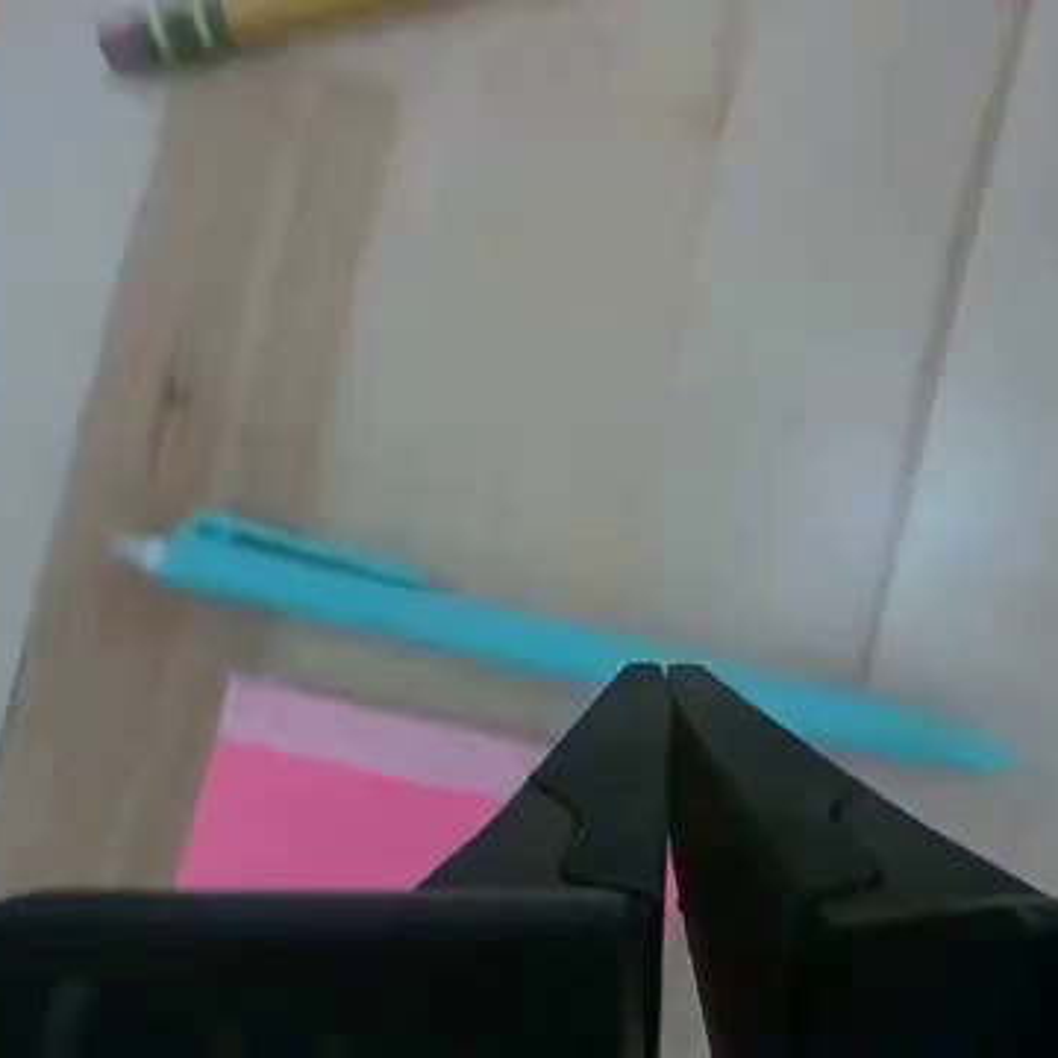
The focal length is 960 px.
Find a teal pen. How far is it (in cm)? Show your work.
Position in the image: (233, 559)
Endpoints: (150, 538), (1007, 767)
Size in pixels = √((1007 − 150)² + (767 − 538)²) = 887 px
Real size ≈ 14.1 cm
Distance from the camera = focal length × real size / size in pixels = 960 × 14.1 / 887 = 15.3 cm
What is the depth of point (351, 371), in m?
0.155
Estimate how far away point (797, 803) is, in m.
0.072
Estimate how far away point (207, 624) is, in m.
0.154
